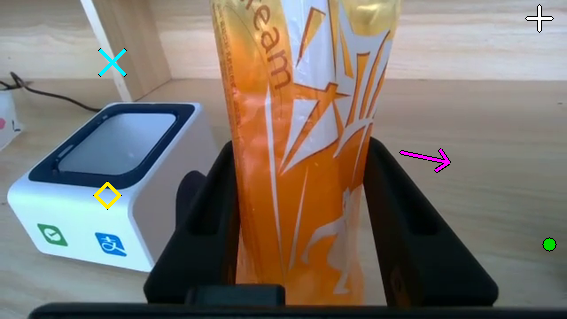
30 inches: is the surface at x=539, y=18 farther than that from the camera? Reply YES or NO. NO
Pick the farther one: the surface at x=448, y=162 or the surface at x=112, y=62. The surface at x=112, y=62
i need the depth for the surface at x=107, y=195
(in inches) 6.5 inches
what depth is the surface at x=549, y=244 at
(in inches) 7.1 inches
